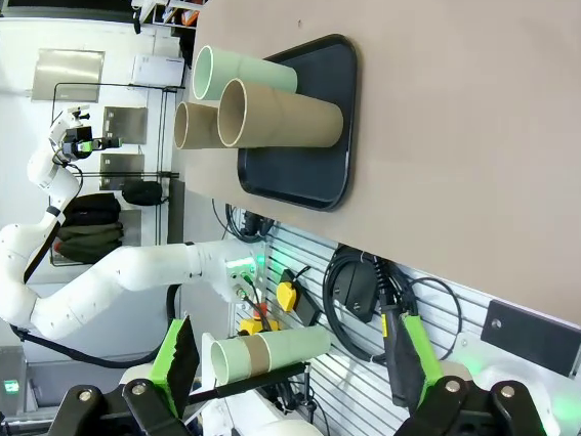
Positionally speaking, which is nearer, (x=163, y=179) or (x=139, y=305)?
(x=139, y=305)

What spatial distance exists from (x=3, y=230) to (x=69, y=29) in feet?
12.473

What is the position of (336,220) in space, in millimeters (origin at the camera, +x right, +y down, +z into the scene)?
(67, 4, 532)

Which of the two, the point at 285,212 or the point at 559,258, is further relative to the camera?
the point at 285,212

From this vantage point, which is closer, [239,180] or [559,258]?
[559,258]

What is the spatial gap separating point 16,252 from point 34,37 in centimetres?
385.2

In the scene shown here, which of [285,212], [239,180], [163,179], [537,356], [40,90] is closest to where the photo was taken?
[537,356]

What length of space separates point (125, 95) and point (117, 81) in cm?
20.3

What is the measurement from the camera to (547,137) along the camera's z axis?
27.7 centimetres

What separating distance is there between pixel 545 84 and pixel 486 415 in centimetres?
31.9

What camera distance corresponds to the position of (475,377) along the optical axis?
45.9 cm

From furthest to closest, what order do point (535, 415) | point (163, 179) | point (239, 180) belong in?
point (163, 179)
point (239, 180)
point (535, 415)

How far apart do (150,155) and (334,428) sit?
158.14 inches

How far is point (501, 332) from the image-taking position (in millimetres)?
442

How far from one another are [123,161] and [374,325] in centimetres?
401.6

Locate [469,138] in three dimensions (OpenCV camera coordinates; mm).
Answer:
(187, -83, 350)

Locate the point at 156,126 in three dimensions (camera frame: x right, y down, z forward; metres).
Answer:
(-1.592, -1.097, 4.126)

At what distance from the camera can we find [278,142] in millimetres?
478

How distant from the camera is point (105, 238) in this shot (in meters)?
3.703

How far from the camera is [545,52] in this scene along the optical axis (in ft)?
0.871

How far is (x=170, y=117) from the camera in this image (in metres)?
4.195

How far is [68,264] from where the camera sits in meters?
3.618

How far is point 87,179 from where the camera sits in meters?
3.752
